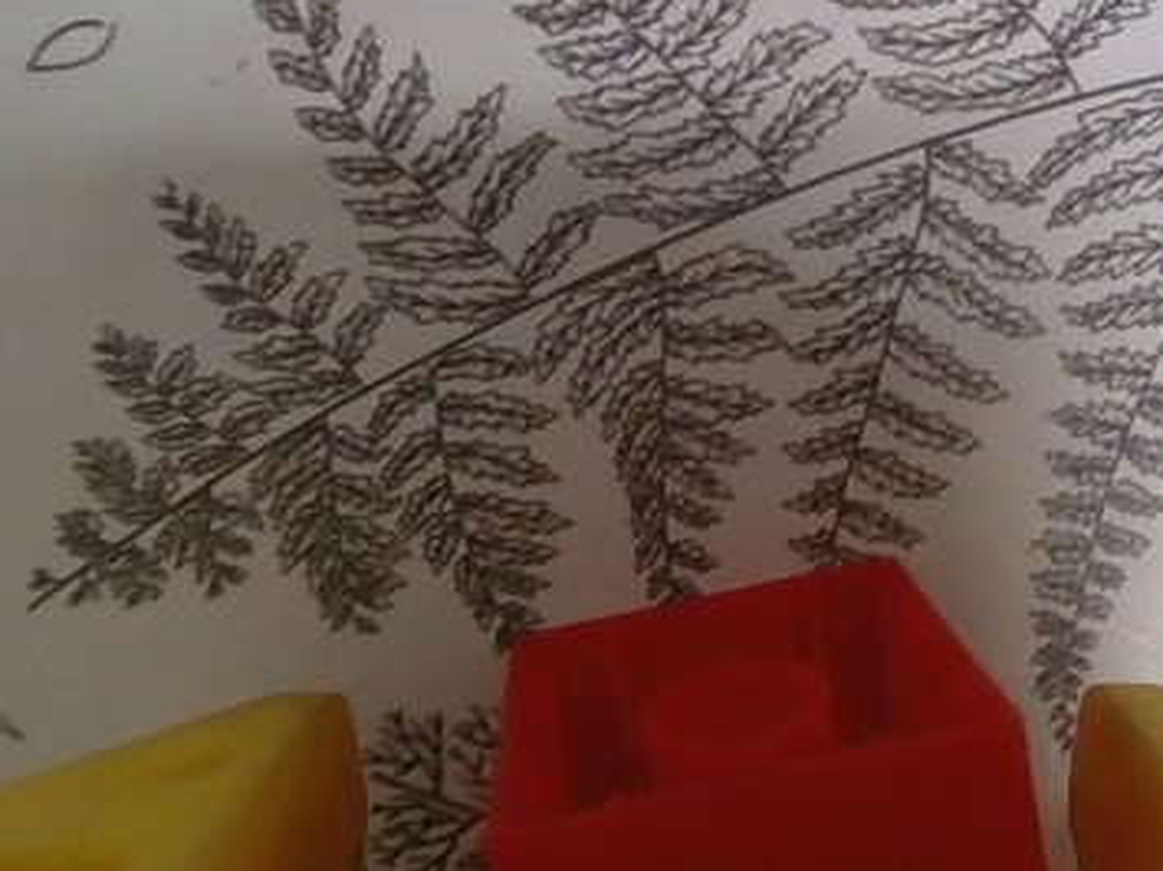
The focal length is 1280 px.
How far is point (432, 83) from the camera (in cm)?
9.8
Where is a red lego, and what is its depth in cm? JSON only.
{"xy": [767, 820], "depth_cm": 7.2}
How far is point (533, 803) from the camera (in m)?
0.075
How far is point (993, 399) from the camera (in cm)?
10.3
